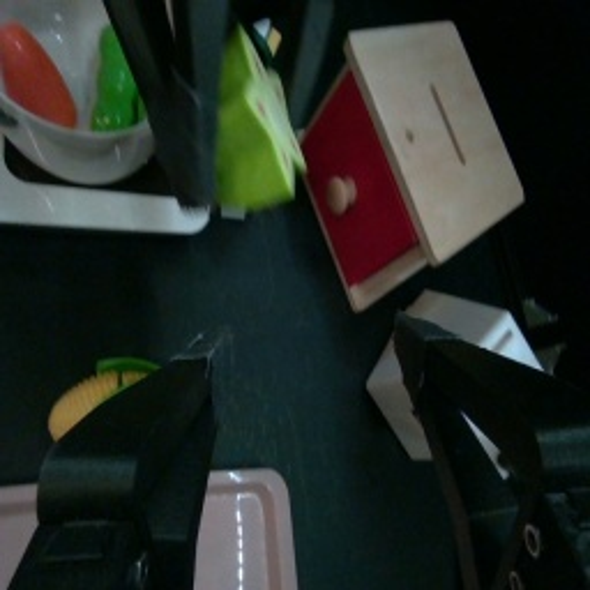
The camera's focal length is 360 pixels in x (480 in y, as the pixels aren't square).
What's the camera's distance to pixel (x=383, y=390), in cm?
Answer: 33.3 centimeters, roughly.
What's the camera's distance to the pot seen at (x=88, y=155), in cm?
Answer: 23.8 centimeters, roughly.
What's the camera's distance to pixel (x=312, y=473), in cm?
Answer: 31.0 centimeters, roughly.
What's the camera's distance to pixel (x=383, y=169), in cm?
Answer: 29.6 centimeters, roughly.
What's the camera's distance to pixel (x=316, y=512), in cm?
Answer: 30.3 centimeters, roughly.
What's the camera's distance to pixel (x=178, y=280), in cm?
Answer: 29.3 centimeters, roughly.
